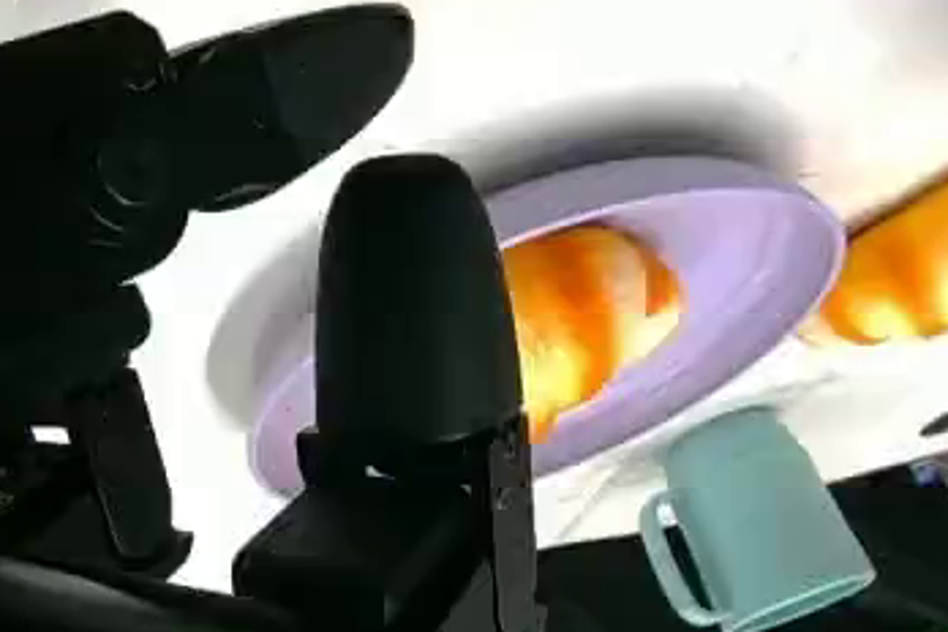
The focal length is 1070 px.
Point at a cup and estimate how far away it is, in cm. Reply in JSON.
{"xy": [775, 548], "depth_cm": 49.5}
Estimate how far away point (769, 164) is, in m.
0.321
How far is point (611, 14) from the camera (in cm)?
23.8
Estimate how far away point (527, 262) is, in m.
0.290
